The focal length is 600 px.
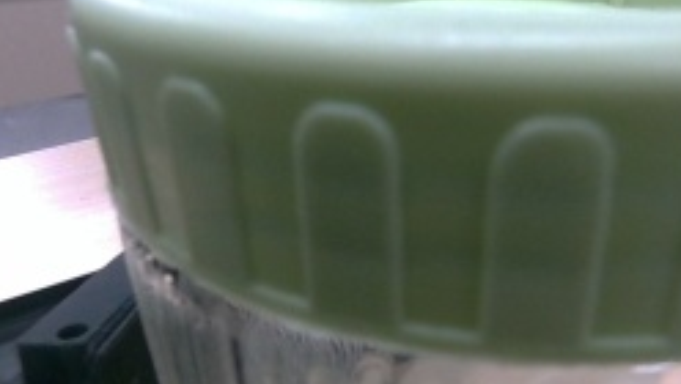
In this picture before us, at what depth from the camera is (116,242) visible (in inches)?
13.42

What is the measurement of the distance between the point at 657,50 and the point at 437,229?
0.018 meters

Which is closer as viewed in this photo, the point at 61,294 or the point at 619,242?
the point at 619,242

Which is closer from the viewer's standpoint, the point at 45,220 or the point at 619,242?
the point at 619,242

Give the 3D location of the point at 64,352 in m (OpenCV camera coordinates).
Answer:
(-0.030, 0.018, 0.070)

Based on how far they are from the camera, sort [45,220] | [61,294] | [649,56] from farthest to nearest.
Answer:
1. [45,220]
2. [61,294]
3. [649,56]

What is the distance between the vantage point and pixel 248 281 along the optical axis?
0.164 feet

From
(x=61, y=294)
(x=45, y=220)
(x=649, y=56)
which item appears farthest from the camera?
(x=45, y=220)

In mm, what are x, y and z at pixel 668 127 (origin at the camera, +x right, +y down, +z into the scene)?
(20, -4, 34)

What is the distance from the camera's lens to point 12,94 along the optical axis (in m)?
1.426

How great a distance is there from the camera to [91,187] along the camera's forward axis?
401mm

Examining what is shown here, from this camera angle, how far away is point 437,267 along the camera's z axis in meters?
0.042

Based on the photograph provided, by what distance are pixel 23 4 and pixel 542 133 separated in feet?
5.107

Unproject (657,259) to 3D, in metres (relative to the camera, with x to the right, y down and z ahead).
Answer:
(0.021, 0.005, 0.038)

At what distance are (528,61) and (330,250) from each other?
0.064ft

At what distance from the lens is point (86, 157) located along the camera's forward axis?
0.445 m

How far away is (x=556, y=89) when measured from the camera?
0.034 meters

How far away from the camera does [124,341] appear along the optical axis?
0.243ft

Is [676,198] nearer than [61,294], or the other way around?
[676,198]

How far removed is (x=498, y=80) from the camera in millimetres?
34

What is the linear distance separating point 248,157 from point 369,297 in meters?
0.014
